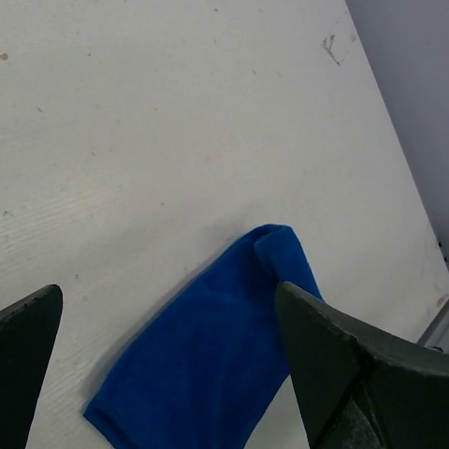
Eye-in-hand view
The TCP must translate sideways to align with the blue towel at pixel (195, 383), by 13 millimetres to the right.
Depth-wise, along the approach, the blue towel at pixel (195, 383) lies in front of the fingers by 30 millimetres.
